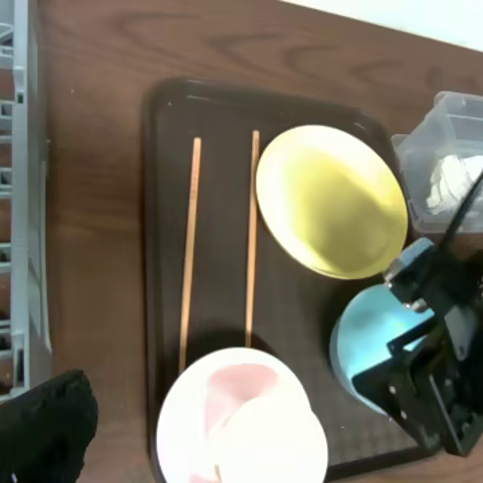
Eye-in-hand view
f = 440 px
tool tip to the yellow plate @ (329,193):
40.9 cm
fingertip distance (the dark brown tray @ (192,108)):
42.1 cm
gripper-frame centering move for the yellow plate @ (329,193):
3.5 cm to the right, 9.6 cm down
